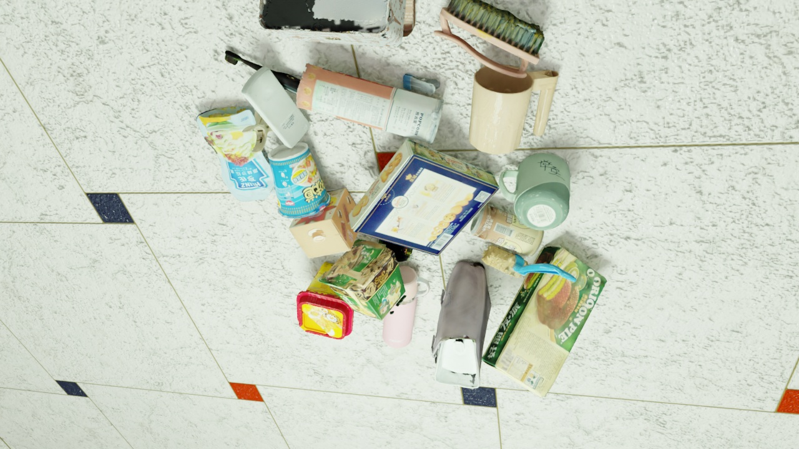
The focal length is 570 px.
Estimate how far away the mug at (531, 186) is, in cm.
89.8
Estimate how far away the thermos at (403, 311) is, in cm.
118.2
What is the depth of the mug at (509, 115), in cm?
83.7
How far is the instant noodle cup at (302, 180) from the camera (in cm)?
100.1
